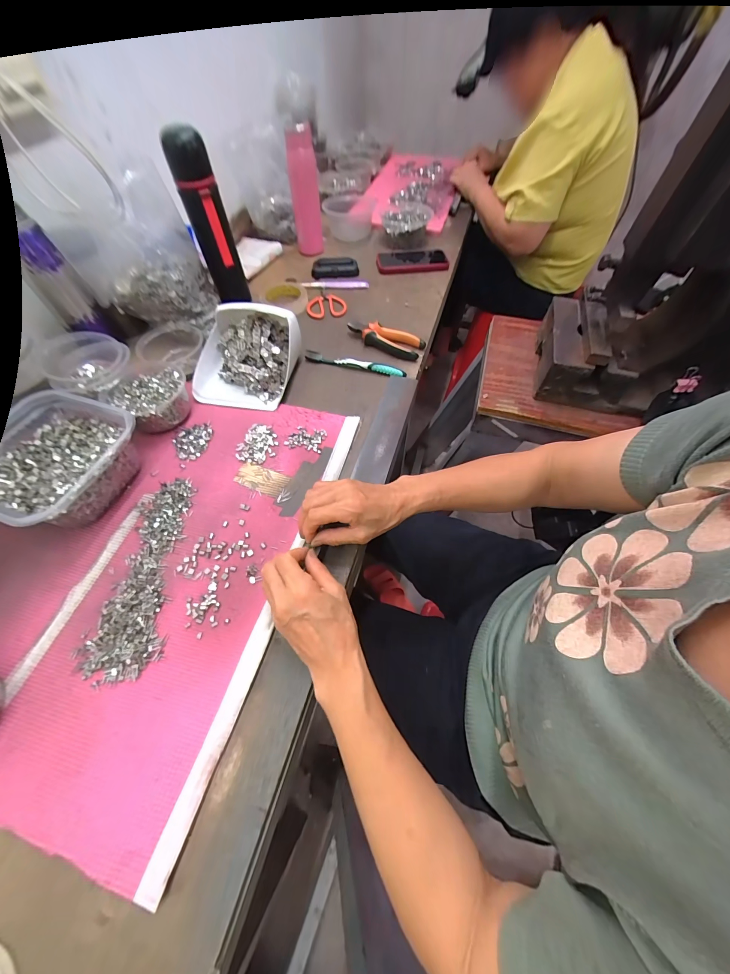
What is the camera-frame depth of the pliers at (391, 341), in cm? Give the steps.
Opposite edges: (347, 325), (422, 350)
Physical size across the line of sight ≈ 15.0 cm
Size in pixels = √((422 - 347)² + (350 - 325)²) = 79 px
Focal length ≈ 320 px
Distance = focal length × physical size / size in pixels = 320 × 15.0 / 79 = 60.8 cm
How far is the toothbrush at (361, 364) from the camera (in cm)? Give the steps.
Opposite edges: (304, 355), (405, 373)
Physical size across the line of sight ≈ 18.5 cm
Size in pixels = √((405 - 304)² + (373 - 355)²) = 103 px
Distance = focal length × physical size / size in pixels = 320 × 18.5 / 103 = 57.5 cm
